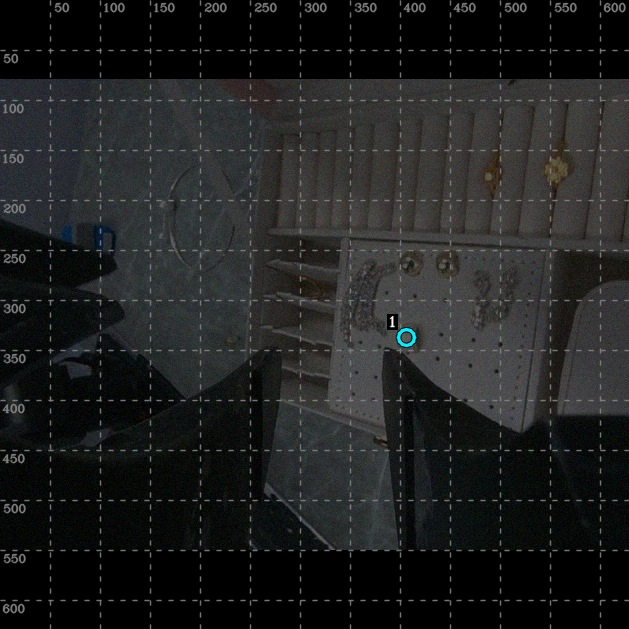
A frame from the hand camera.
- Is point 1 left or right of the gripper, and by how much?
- 0.034 m to the right.
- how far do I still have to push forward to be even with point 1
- It's 0.047 m.
